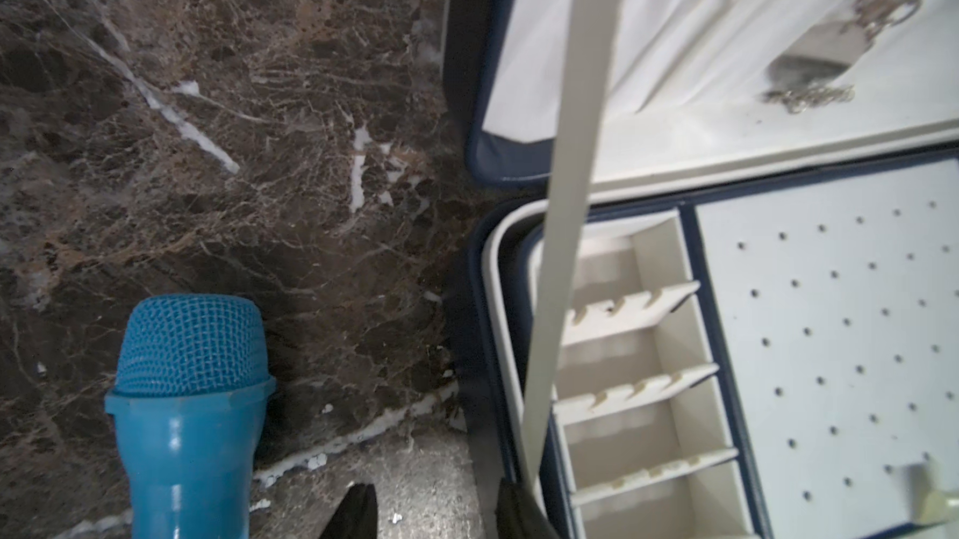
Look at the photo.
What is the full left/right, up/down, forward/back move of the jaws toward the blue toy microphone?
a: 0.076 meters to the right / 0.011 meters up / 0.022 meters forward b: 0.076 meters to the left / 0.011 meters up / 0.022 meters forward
b
